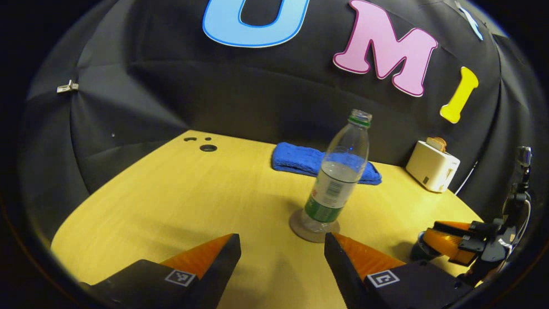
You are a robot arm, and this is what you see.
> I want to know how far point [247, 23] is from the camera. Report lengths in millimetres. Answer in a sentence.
The z-distance from the camera to point [247, 23] is 348 millimeters.
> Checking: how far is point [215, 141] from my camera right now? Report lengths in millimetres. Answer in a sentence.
The depth of point [215, 141] is 553 millimeters.
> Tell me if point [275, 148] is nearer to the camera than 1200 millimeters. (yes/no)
yes
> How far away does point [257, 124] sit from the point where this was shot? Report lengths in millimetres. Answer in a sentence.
In this image, the depth of point [257, 124] is roughly 546 millimeters.
